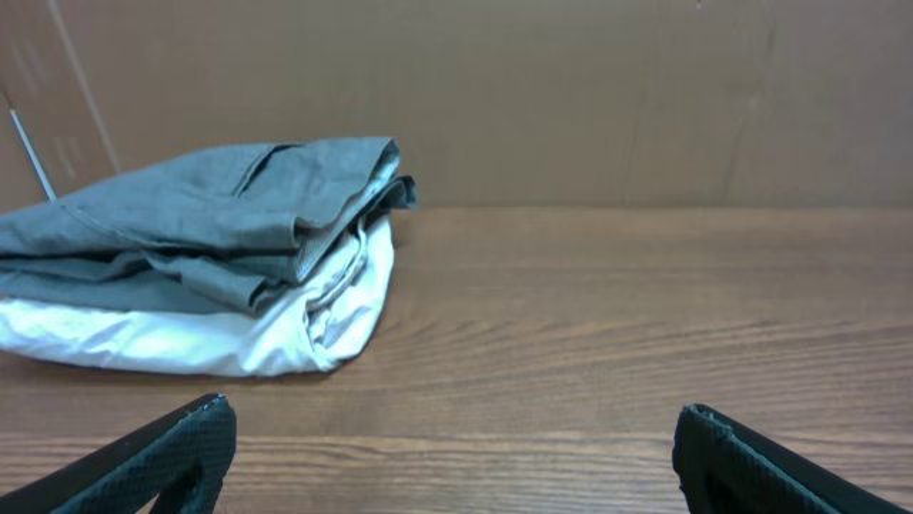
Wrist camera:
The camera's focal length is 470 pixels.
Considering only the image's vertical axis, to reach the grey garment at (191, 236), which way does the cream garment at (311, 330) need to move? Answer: up
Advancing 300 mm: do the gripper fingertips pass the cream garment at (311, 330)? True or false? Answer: True.
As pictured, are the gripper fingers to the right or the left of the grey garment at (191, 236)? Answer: right
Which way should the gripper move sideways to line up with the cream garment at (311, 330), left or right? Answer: left
